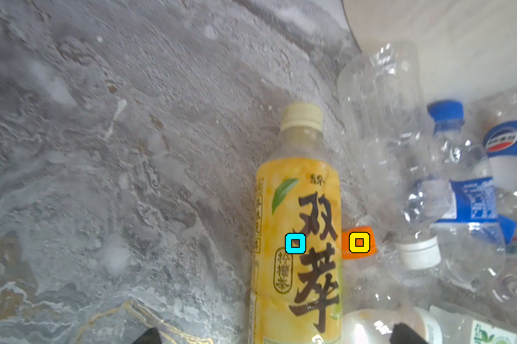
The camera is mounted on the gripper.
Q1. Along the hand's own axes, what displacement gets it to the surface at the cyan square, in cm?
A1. right: 1.3; up: 0.9; forward: 5.0

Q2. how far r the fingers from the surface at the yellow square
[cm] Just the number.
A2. 9.8

